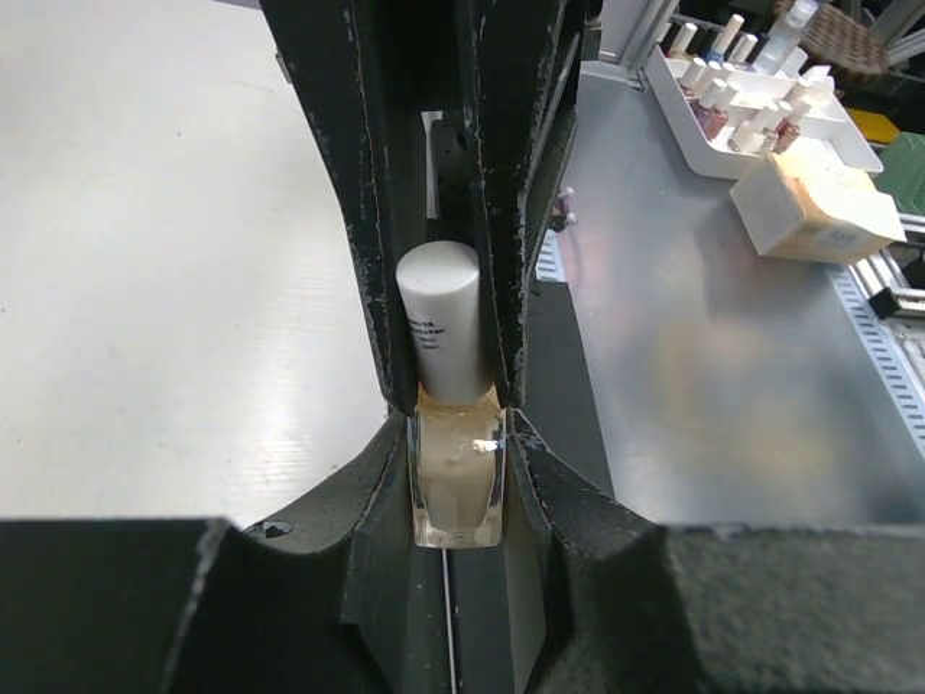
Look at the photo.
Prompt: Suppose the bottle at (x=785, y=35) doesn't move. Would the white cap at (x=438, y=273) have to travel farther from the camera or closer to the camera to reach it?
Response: farther

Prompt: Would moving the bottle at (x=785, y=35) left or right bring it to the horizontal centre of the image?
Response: left

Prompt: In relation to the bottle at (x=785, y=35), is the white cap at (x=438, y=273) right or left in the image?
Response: left

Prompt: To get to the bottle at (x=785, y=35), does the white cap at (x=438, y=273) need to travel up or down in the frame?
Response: up

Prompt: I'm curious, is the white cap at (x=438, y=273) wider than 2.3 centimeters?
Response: no

